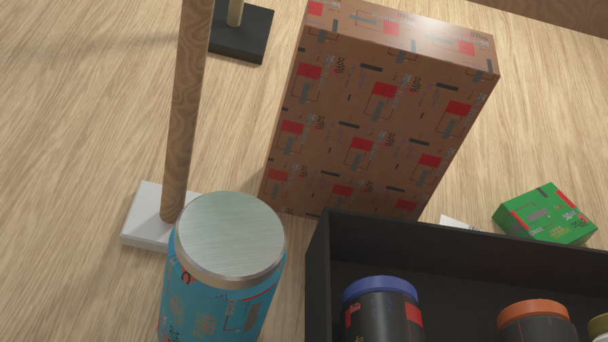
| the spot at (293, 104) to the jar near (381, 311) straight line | 18.8 centimetres |
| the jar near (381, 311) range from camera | 50.8 centimetres |
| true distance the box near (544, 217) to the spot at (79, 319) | 48.5 centimetres |
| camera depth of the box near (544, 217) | 70.1 centimetres |
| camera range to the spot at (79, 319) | 53.0 centimetres |
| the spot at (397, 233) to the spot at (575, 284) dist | 20.7 centimetres |
